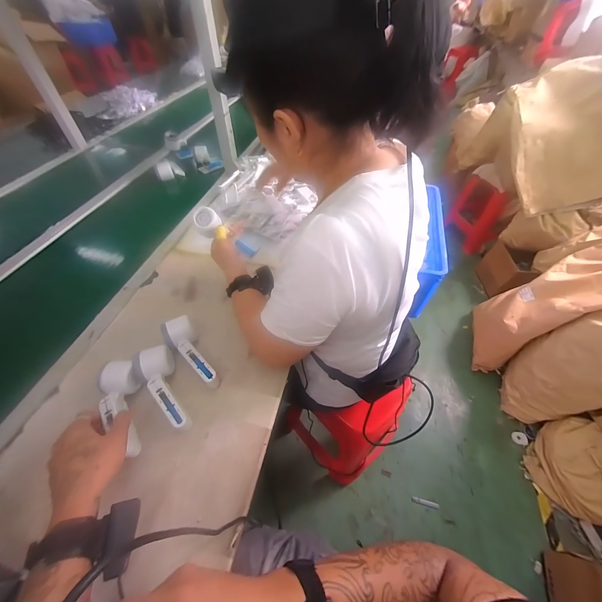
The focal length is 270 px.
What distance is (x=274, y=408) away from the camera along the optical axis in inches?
19.01

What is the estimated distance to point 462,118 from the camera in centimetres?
192.4

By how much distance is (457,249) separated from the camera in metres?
1.713

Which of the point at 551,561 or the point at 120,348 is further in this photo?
the point at 551,561

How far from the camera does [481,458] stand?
104.1cm

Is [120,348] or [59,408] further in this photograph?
[120,348]

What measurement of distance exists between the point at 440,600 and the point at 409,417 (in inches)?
35.30

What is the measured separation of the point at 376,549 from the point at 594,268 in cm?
136.2

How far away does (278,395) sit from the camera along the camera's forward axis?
498mm

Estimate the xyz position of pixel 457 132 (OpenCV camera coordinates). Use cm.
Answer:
(115.6, -124.0, 197.8)

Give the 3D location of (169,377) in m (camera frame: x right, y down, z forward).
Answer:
(-0.249, 0.145, 0.507)

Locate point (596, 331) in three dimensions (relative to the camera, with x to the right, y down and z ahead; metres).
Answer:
(0.965, 0.100, 0.876)

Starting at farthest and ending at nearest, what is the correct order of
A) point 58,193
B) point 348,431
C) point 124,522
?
point 58,193 > point 348,431 > point 124,522

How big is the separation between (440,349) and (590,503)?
66.9cm

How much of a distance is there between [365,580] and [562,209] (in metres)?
1.690

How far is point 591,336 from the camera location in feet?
2.903

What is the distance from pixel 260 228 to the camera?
75.2 centimetres

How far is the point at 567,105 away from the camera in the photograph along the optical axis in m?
1.174

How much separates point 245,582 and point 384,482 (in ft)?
3.028

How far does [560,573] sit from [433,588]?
3.113ft

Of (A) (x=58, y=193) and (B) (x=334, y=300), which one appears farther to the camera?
(A) (x=58, y=193)

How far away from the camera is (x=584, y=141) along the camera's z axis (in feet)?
3.833

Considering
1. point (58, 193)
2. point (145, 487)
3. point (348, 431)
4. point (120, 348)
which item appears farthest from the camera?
point (58, 193)
